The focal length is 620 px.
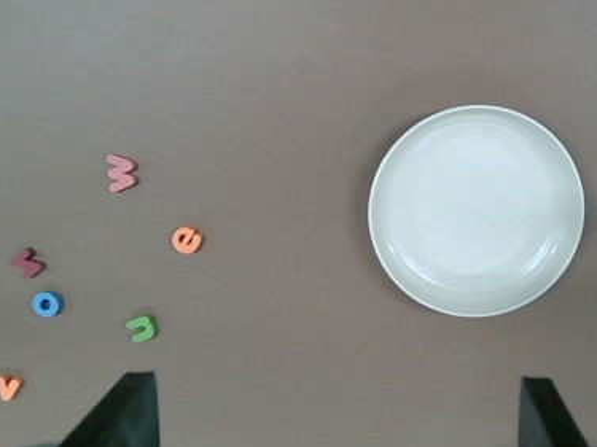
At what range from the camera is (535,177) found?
55.0cm

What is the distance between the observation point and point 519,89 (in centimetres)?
54.0

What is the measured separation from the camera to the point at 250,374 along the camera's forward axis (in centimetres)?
64.3

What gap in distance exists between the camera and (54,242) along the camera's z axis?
63.8 centimetres

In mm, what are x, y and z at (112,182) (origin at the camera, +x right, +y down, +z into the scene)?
(-175, -41, 615)

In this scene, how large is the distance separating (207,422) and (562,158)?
0.438 m

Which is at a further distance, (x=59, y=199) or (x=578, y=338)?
(x=59, y=199)

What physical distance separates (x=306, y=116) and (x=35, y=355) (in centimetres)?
36.5

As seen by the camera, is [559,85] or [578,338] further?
[578,338]

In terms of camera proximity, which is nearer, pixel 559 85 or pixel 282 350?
pixel 559 85

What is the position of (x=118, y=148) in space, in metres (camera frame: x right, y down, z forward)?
(-0.168, -0.072, 0.607)

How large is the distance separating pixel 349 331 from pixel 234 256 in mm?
134

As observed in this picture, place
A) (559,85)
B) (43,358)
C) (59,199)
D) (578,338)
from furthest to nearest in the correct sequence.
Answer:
(43,358) > (59,199) > (578,338) > (559,85)

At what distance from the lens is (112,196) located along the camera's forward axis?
2.029 ft

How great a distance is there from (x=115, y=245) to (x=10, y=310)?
12.9 centimetres

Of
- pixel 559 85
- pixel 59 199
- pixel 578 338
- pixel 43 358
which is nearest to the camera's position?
pixel 559 85

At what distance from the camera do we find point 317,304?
0.616 m

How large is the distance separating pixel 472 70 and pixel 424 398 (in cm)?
32.7

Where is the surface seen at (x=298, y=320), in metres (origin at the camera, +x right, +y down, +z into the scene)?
(0.002, 0.094, 0.623)

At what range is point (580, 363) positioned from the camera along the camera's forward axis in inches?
23.33

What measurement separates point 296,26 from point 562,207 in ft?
0.979

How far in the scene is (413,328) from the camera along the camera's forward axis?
0.608 meters

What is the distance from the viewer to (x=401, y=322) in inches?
23.95
